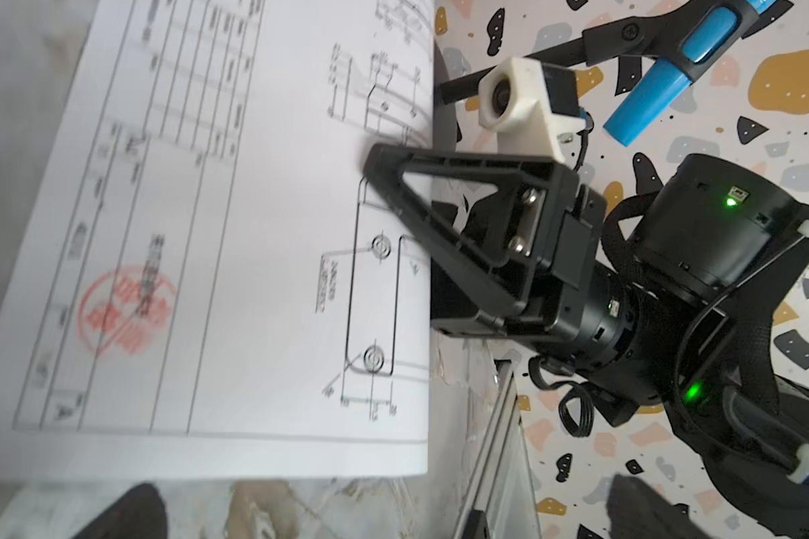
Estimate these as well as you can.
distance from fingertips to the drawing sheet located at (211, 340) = 0.066 m
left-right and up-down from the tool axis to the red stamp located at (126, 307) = left 0.067 m, up 0.022 m
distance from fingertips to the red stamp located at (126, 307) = 0.081 m
